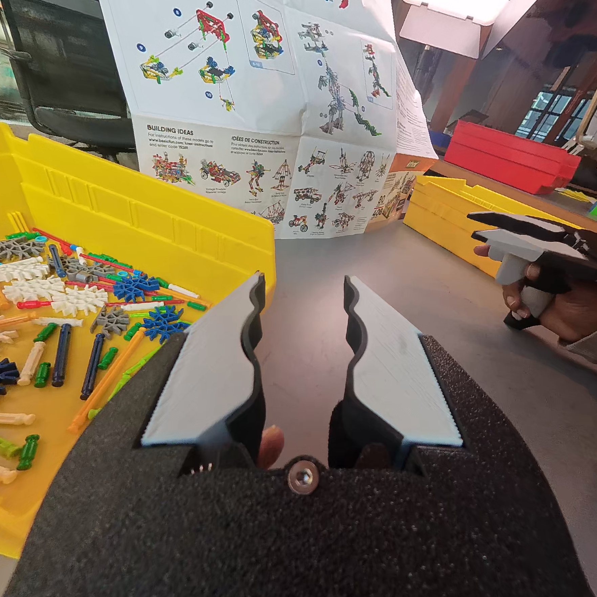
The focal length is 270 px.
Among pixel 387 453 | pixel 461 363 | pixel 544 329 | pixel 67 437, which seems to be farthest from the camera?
pixel 544 329

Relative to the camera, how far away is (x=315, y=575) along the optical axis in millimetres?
40

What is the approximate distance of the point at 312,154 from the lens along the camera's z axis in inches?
14.44

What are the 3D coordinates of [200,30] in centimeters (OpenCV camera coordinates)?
(-9.4, -26.0, 27.5)

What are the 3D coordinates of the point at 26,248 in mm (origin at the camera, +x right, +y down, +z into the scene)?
(-262, -48, 276)

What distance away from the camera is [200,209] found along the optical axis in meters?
0.241

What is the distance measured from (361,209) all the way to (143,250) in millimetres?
350

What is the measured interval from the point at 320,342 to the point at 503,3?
772 millimetres

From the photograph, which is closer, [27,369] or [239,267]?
[27,369]

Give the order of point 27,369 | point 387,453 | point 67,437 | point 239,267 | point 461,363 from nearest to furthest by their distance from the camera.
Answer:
point 387,453 < point 67,437 < point 27,369 < point 239,267 < point 461,363

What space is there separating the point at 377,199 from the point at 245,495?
1.677 ft

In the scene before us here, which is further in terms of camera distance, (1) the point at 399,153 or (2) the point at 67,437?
(1) the point at 399,153

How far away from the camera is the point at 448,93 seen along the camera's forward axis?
3.488 metres

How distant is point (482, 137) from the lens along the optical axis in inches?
27.95

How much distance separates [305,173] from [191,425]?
0.375 metres

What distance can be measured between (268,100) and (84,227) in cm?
23.7

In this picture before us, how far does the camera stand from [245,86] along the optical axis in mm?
294

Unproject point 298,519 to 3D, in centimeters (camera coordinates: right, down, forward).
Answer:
(0.0, 3.8, 4.6)

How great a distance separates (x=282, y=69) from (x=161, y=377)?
36.5 centimetres

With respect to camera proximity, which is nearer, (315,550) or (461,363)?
(315,550)

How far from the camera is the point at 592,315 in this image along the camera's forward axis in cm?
28.7

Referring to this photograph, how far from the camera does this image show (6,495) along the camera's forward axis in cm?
14.0

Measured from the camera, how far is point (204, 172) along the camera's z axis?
0.981ft
